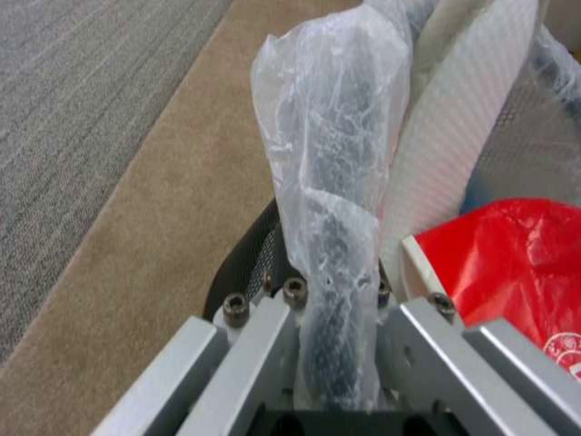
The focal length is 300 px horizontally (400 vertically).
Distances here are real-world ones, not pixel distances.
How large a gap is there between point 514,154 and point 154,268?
0.409 m

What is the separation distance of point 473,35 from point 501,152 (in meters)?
0.076

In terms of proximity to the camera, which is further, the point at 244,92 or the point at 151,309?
the point at 244,92

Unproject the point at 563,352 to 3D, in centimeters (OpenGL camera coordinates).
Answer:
(11.6, -4.3, -12.3)

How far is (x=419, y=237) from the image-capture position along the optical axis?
14.1 centimetres

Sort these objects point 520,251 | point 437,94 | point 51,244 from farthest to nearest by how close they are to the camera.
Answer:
1. point 51,244
2. point 520,251
3. point 437,94

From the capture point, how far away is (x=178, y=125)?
22.43 inches

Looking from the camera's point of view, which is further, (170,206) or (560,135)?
(170,206)

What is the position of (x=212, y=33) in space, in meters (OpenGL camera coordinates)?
(-0.203, 0.369, -0.776)

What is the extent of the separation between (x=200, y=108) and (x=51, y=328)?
389mm

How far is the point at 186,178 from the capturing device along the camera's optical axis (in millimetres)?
503

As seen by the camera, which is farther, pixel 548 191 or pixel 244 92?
pixel 244 92

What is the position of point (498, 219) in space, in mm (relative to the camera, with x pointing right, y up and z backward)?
(101, 0, -141)

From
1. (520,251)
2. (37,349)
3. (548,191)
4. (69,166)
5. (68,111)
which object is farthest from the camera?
(68,111)

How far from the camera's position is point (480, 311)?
0.128m

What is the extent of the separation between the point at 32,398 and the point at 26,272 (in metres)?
0.133

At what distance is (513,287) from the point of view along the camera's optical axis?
0.131 meters

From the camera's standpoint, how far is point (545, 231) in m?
0.137

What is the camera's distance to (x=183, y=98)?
2.016 feet

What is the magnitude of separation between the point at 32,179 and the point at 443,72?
0.570 metres

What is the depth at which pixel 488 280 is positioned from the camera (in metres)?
0.132

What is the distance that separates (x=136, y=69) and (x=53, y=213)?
0.318 meters

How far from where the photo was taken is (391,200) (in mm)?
131
